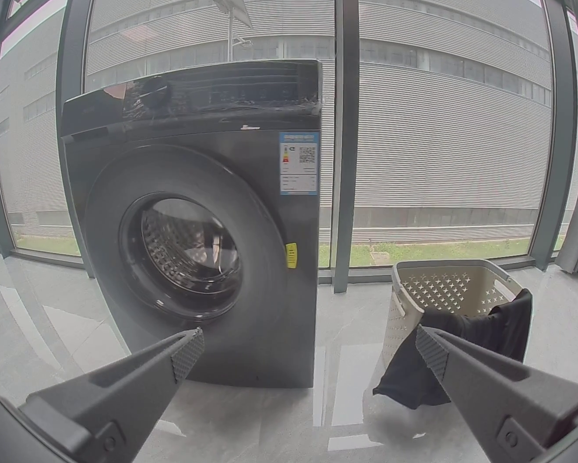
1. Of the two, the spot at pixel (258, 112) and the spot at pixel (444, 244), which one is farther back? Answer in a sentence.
Of the spot at pixel (258, 112) and the spot at pixel (444, 244), the one with the larger depth is the spot at pixel (444, 244).
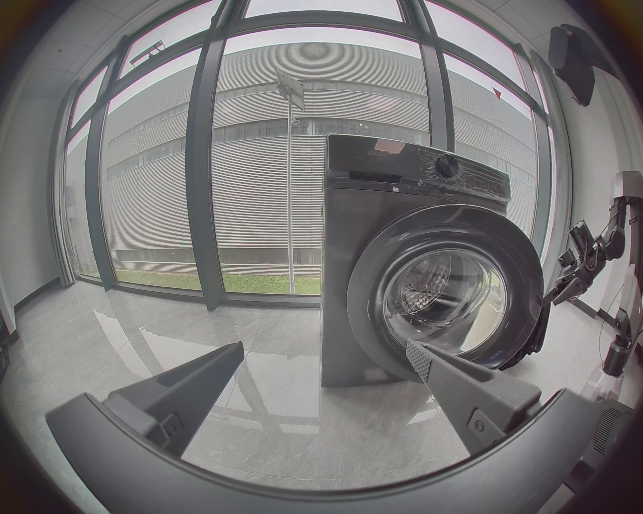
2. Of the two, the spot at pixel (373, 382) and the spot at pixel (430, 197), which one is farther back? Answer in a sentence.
Of the spot at pixel (373, 382) and the spot at pixel (430, 197), the one with the larger depth is the spot at pixel (373, 382).
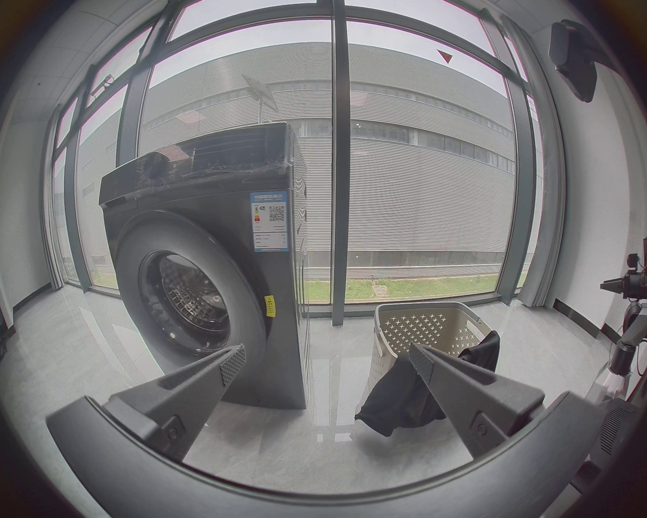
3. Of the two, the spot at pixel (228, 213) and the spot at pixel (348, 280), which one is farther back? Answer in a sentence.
Of the spot at pixel (228, 213) and the spot at pixel (348, 280), the one with the larger depth is the spot at pixel (348, 280).
